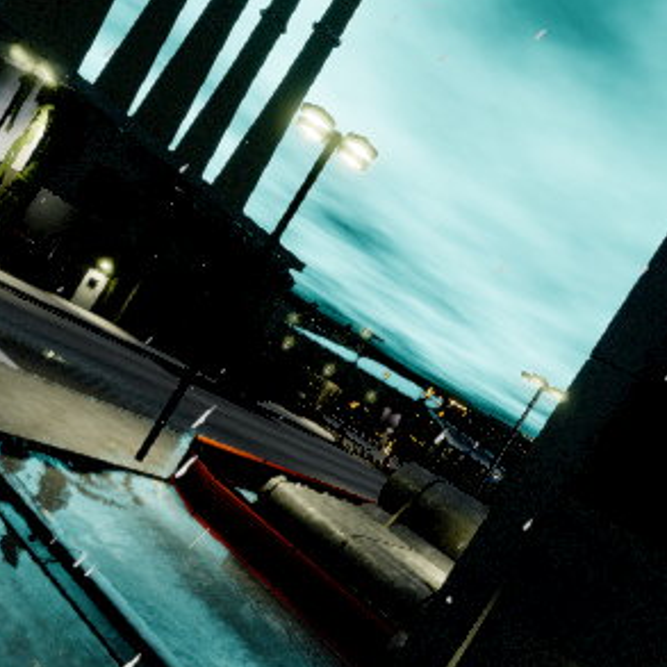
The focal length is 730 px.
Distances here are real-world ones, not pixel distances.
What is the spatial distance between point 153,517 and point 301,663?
486 cm

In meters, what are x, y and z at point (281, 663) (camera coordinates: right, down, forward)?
(-0.95, 5.98, 12.47)

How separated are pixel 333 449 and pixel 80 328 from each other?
25021mm

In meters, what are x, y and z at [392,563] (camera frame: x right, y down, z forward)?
(1.32, 5.24, 15.84)

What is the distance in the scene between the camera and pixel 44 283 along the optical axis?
138 feet

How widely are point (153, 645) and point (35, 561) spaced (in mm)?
2462

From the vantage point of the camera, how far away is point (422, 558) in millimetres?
18858

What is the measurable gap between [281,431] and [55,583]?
122ft

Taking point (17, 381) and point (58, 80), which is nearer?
point (17, 381)

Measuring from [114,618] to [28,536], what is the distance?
7.42ft

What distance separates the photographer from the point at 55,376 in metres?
24.0

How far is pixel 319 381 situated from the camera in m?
69.1

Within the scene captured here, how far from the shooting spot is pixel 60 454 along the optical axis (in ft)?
52.9

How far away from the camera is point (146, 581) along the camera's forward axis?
13.0m

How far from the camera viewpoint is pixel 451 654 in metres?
12.7

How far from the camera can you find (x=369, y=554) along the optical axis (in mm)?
15946

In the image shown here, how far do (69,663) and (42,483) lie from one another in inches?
260

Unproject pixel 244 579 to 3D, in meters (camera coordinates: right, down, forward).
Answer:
(-1.92, 5.36, 15.17)

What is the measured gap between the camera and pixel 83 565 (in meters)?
10.9
